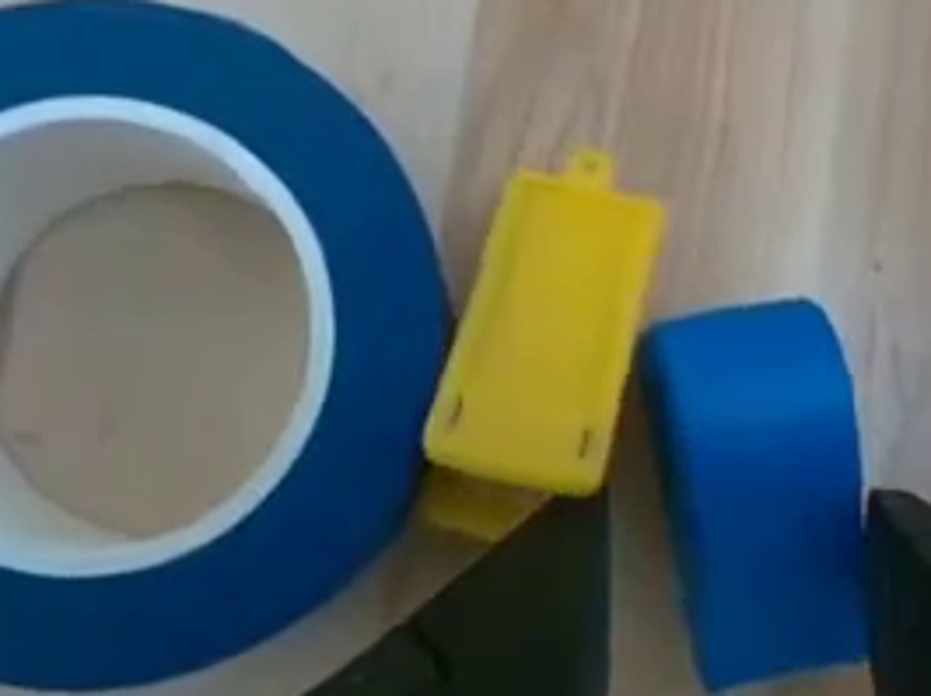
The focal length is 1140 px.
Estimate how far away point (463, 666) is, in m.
0.07
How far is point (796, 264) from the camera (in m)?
0.13
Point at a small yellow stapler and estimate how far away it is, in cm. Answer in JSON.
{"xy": [537, 368], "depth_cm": 10.4}
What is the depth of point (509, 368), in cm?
10.3
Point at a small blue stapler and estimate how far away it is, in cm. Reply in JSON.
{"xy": [750, 536], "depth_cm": 10.9}
